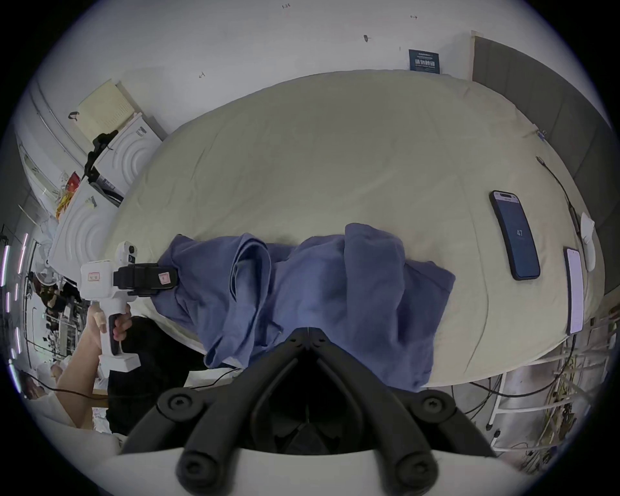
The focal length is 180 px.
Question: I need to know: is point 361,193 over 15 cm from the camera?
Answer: Yes.

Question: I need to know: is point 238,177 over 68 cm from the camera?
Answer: No.

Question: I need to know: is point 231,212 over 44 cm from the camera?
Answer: No.

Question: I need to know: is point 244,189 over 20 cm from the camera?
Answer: Yes.

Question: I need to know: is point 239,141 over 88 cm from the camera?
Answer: No.

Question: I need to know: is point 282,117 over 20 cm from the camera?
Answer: Yes.

